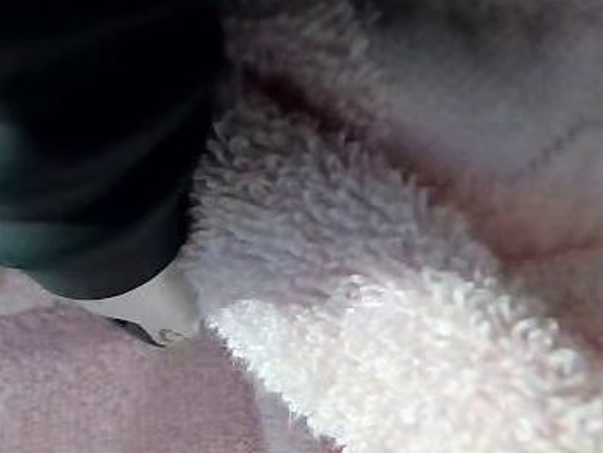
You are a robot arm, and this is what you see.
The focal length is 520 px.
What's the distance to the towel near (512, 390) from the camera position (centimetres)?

8.6 centimetres

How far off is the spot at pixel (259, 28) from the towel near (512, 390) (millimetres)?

70 millimetres

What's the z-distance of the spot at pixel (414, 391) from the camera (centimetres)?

8.6 centimetres

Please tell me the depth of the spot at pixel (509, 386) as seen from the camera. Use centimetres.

8.6 centimetres

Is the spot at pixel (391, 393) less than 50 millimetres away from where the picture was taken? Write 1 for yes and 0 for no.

0

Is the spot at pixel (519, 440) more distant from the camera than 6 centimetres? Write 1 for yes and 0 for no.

1

